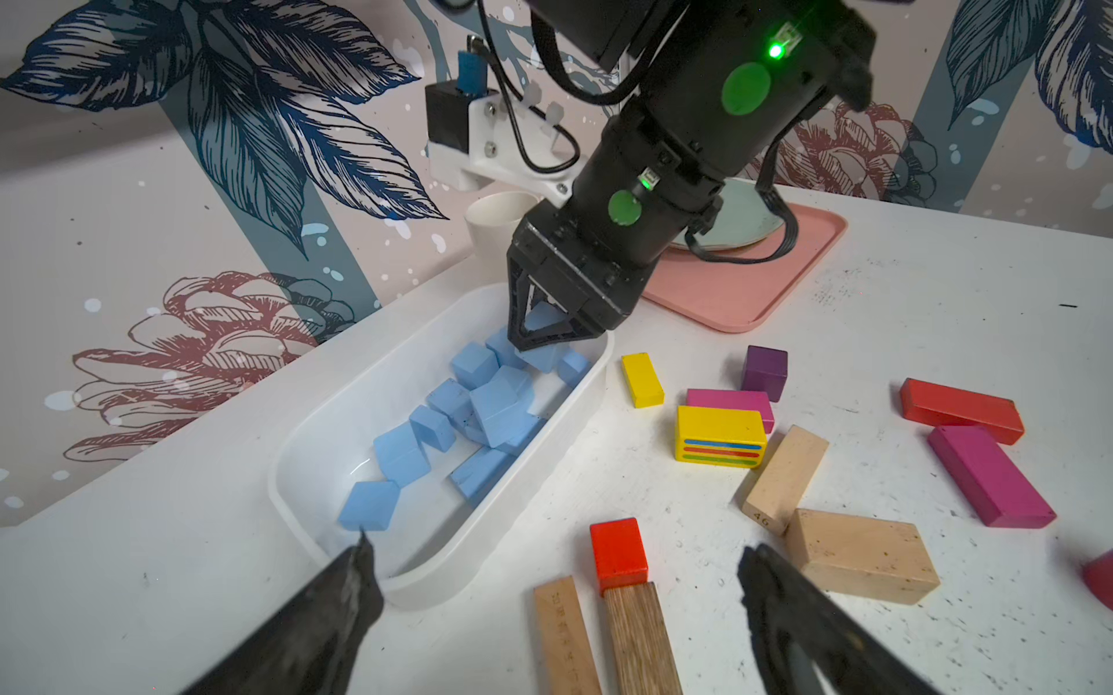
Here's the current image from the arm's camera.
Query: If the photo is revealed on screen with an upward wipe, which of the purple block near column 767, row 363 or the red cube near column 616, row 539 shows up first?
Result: the red cube
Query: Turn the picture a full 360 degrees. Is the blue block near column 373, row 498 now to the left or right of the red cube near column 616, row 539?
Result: left
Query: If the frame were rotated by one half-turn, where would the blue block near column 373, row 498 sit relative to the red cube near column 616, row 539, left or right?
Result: right
